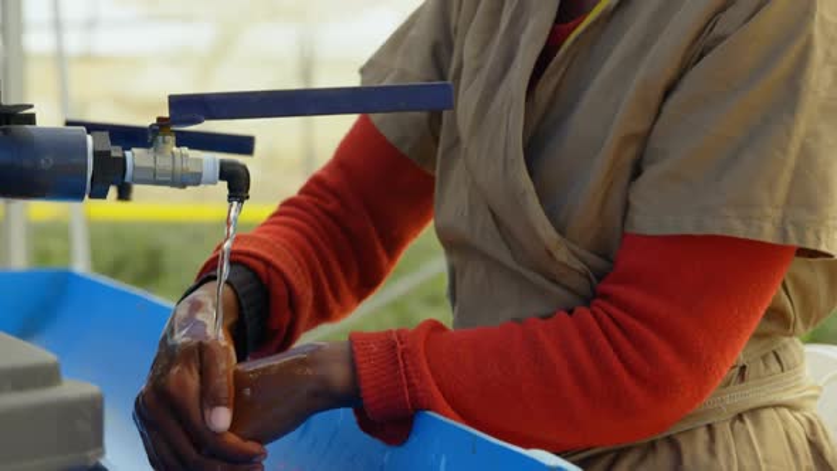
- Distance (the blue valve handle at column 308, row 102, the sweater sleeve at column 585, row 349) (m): 0.31
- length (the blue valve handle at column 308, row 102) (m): 0.20
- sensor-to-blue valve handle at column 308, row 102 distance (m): 1.23
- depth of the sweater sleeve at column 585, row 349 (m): 1.36
